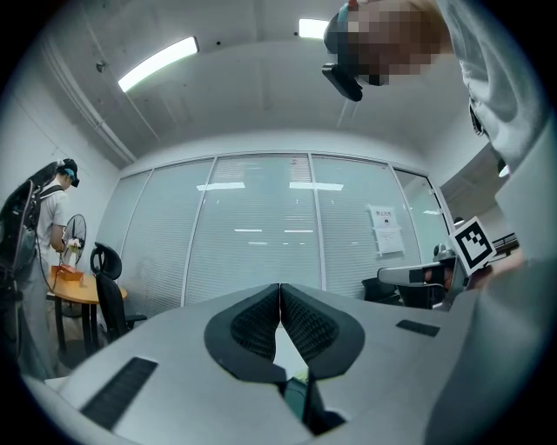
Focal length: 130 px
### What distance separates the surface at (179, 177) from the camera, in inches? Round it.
Approximately 57 inches.

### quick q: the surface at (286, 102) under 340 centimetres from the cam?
Yep

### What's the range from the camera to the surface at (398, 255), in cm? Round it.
I'd estimate 104 centimetres.

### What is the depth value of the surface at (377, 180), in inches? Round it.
About 55 inches from the camera.

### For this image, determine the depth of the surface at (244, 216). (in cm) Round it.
Looks like 120 centimetres.

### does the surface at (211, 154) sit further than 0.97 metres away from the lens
Yep

